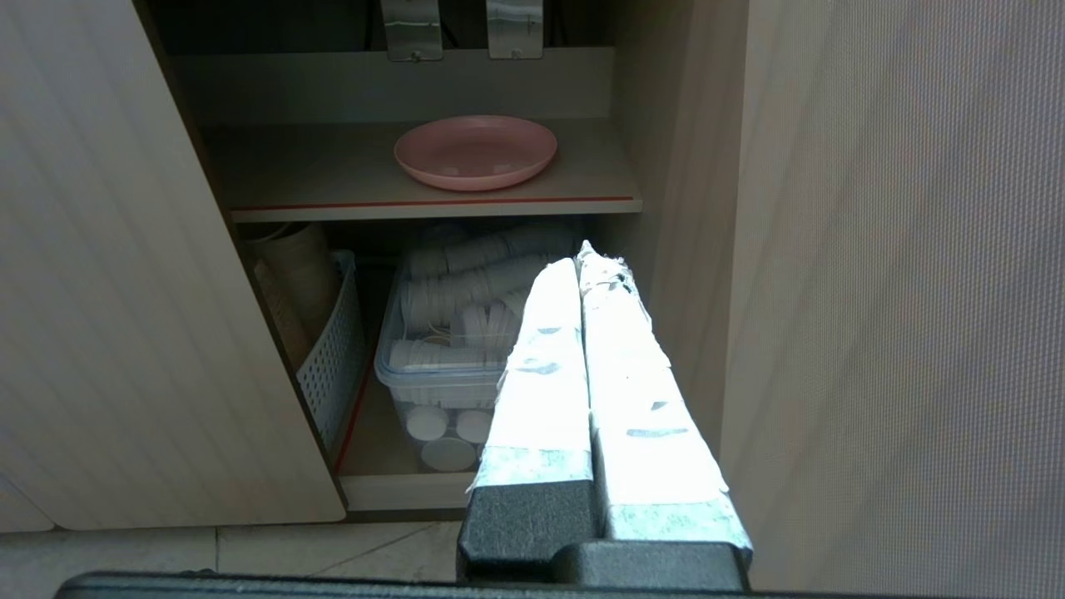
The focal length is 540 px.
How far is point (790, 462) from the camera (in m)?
0.330
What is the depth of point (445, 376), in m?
0.673
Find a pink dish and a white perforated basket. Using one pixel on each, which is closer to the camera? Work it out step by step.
Pink dish: pixel (463, 152), depth ≈ 69.8 cm
White perforated basket: pixel (330, 373), depth ≈ 81.3 cm
Compare the depths: 69.8 < 81.3
Answer: pink dish
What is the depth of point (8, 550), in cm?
79.5
